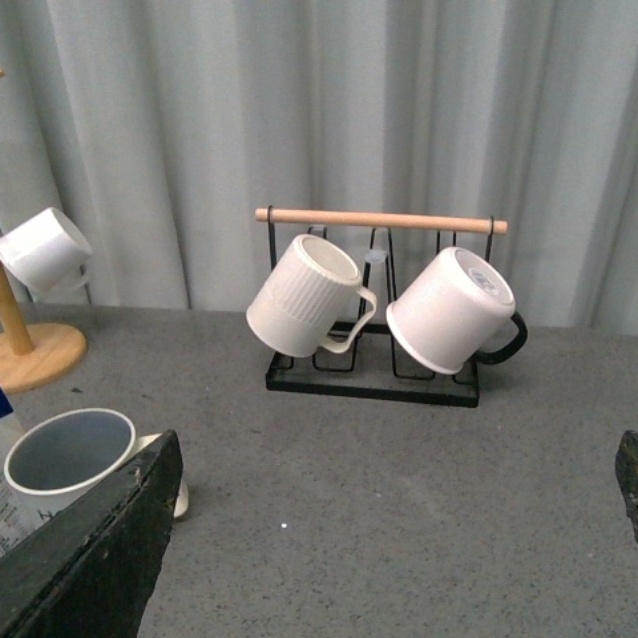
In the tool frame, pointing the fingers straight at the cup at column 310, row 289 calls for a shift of 4 cm to the left and 14 cm down.
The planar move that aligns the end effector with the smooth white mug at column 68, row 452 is 21 cm to the left and 20 cm down.
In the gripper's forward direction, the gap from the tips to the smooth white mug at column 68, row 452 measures 21 cm.
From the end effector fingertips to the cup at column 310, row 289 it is 39 cm.
